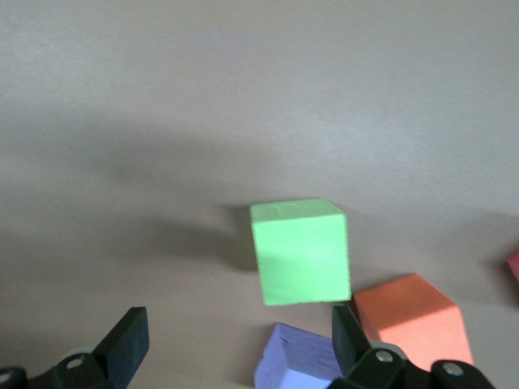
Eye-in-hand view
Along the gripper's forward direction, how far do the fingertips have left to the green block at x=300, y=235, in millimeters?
40 millimeters.
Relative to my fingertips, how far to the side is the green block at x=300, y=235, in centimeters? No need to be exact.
Right: 4 centimeters.
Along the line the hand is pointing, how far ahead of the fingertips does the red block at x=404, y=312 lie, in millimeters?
63 millimeters.
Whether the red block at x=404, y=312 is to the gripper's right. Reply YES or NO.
YES.
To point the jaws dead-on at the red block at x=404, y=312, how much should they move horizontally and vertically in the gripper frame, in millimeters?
Right: 117 millimeters / down: 35 millimeters.
